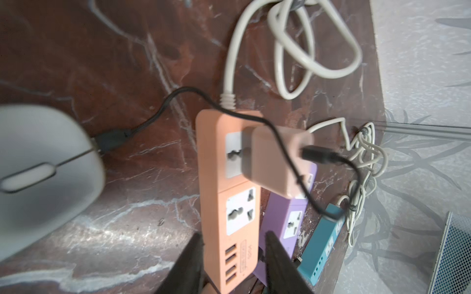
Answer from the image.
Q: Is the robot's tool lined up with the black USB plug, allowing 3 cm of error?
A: Nope
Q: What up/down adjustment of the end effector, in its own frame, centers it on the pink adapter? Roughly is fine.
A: 3 cm up
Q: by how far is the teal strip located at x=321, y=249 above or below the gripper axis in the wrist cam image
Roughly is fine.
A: 24 cm down
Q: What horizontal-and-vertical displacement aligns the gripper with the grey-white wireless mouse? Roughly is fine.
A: 8 cm left / 5 cm up
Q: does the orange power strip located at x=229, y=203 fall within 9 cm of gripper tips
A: Yep
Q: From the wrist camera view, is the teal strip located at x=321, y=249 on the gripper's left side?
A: Nope
